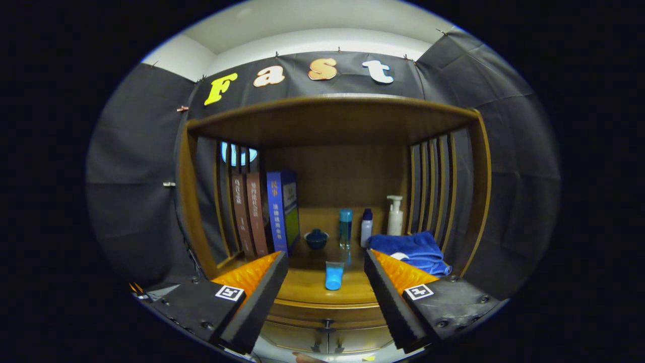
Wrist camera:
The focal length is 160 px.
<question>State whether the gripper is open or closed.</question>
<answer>The gripper is open.</answer>
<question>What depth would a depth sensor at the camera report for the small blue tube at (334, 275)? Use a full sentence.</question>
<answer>Judging by eye, the small blue tube at (334, 275) is 305 mm from the camera.</answer>
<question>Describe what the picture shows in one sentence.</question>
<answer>A fisheye view shows a two-jawed gripper in front of a wooden shelf holding books, bottles, a small bowl and a blue cloth.</answer>
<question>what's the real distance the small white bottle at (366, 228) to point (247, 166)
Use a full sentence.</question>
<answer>The vector from the small white bottle at (366, 228) to point (247, 166) has a length of 411 mm.</answer>
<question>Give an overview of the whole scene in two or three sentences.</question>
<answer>A wooden shelf unit stands against dark fabric, with colourful letters spelling "Fast" above it. Thick books stand on the left, a small dark bowl and several bottles sit towards the middle and right, and a blue cloth lies on the right. Two gripper jaws with orange parts and black-and-white markers reach in from the bottom.</answer>
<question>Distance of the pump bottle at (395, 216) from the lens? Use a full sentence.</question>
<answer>The pump bottle at (395, 216) appears at a camera distance of 444 mm.</answer>
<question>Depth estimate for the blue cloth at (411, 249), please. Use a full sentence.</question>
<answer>The distance from the camera to the blue cloth at (411, 249) is 294 mm.</answer>
